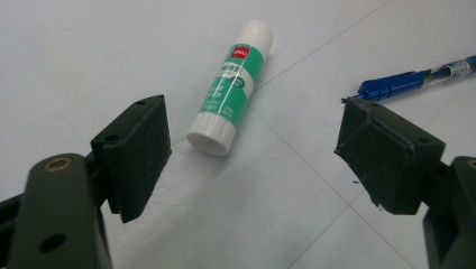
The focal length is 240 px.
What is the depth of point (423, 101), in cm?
16.7
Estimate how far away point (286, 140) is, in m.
0.153
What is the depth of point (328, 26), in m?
0.204
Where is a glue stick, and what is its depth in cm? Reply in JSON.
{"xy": [210, 136], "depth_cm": 12.8}
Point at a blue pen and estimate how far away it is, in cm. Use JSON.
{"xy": [378, 89], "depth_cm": 16.0}
